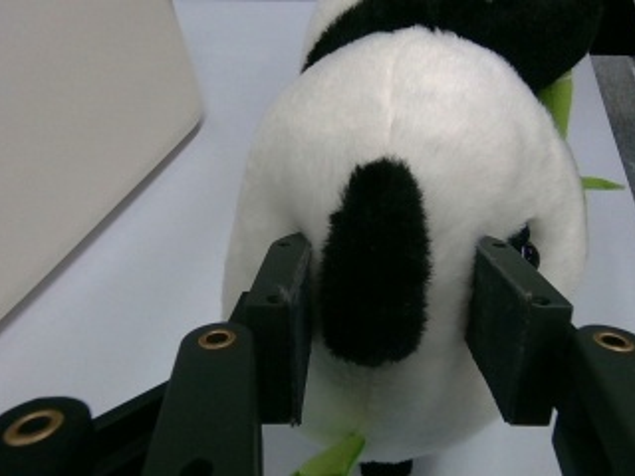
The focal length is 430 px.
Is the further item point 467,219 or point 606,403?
point 467,219

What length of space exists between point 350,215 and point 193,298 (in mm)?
169

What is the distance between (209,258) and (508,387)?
0.20 m

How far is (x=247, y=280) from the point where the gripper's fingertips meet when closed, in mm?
39

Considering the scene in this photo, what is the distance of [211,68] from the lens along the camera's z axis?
39.1 centimetres

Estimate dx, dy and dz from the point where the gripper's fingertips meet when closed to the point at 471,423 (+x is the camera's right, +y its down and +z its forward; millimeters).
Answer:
(24, 44, 3)

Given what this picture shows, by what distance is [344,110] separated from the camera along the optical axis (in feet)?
0.30

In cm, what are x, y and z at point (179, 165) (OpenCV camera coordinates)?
(-9.7, -5.1, 31.1)

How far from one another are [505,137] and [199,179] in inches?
9.45

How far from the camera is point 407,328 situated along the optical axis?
93 mm

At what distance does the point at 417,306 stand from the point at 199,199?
0.727 feet

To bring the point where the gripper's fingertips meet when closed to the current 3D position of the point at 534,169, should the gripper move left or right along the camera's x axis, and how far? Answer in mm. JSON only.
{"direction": "right", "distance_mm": 35}

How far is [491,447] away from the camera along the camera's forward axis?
0.564ft

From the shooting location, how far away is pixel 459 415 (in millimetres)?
111

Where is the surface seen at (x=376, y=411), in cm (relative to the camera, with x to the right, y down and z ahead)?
(1.4, 4.2, 10.3)

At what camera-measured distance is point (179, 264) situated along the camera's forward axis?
254mm

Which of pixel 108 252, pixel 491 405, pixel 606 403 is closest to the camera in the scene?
pixel 606 403

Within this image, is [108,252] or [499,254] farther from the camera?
[108,252]

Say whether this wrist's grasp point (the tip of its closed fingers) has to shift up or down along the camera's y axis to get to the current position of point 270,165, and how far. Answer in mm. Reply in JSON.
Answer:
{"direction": "up", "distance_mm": 25}

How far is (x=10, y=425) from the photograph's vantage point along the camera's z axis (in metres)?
0.05

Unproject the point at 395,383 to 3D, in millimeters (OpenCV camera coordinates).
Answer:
(18, 34, 99)

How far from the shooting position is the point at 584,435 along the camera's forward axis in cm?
6.1

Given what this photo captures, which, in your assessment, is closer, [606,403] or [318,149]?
[606,403]

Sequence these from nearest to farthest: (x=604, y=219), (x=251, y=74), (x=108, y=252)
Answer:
(x=604, y=219)
(x=108, y=252)
(x=251, y=74)

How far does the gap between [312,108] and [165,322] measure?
17.2 cm

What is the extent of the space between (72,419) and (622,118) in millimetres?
1645

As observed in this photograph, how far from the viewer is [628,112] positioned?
1310 mm
